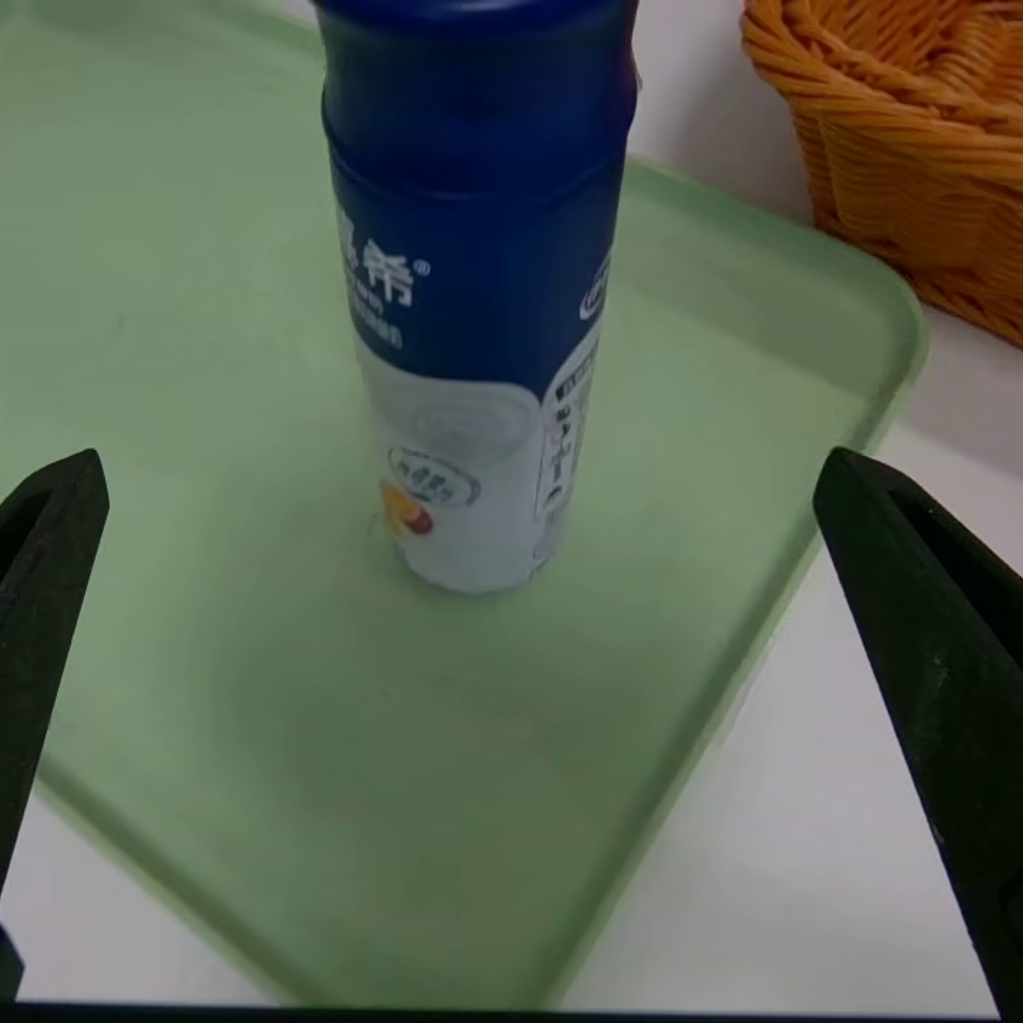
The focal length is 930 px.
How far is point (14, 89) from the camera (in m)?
0.374
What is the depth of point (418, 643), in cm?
25.2
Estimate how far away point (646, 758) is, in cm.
23.3
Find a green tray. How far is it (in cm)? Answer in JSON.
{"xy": [12, 282], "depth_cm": 32.6}
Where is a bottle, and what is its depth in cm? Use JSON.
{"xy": [480, 87], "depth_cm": 11.5}
